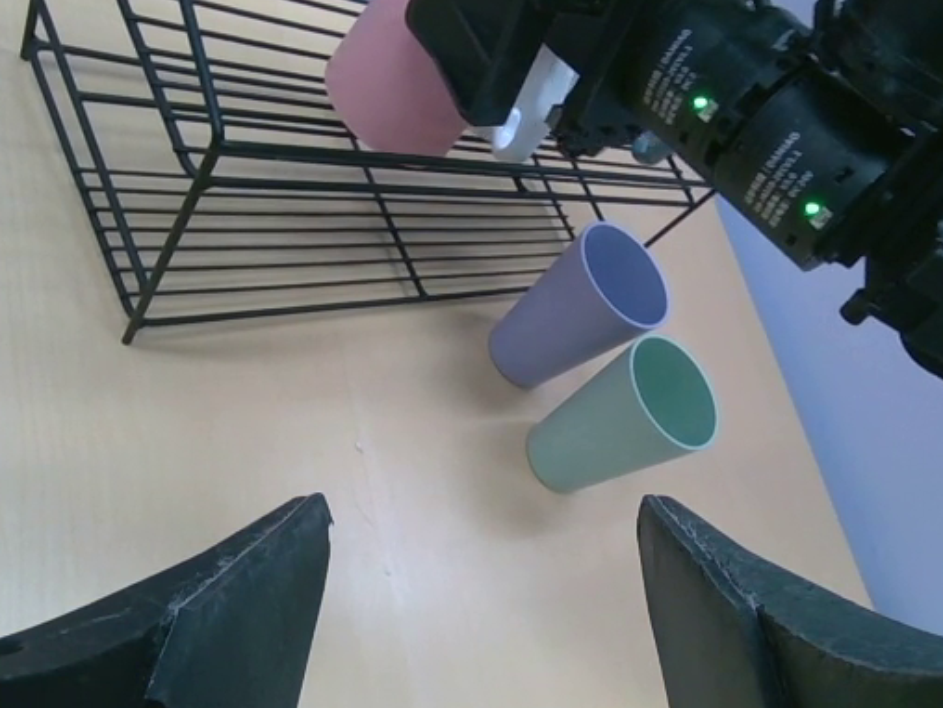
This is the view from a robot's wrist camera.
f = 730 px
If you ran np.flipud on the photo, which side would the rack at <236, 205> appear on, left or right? Left
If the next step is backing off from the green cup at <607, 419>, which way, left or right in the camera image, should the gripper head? Left
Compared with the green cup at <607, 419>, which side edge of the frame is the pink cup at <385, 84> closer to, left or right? Left
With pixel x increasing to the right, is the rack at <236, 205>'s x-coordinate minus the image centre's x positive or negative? Negative
